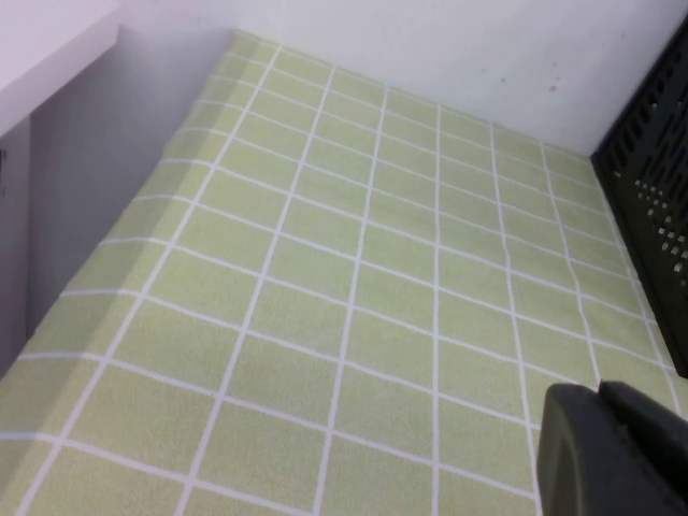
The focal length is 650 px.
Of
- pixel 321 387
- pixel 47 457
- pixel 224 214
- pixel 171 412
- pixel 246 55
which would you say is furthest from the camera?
pixel 246 55

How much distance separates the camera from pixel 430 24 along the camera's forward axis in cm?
56.4

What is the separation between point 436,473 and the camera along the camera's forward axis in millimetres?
283

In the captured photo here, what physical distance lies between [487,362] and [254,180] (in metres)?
0.18

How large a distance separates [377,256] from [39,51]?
274 millimetres

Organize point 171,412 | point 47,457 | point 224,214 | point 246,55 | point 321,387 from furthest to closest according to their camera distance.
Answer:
point 246,55 > point 224,214 > point 321,387 > point 171,412 > point 47,457

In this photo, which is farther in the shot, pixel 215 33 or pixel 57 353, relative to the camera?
pixel 215 33

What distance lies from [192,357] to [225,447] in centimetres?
4.7

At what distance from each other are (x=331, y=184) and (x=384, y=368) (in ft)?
0.52

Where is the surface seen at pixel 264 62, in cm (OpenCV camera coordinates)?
(-6.7, -16.8, 54.5)

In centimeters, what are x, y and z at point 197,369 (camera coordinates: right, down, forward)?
(-6.4, 4.5, 28.2)

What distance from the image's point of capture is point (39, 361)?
10.53 inches

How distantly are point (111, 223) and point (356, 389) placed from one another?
1.629 feet

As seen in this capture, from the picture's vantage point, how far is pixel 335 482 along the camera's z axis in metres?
0.26

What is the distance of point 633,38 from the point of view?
0.56m

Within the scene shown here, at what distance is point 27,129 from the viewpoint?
0.60m

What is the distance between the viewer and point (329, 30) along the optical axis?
0.57m

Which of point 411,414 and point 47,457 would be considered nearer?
point 47,457

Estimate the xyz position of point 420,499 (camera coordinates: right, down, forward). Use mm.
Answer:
(31, 96, 270)

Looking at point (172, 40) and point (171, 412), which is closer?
point (171, 412)

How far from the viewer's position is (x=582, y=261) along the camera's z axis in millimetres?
470

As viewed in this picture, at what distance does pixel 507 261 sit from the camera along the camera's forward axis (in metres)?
0.44
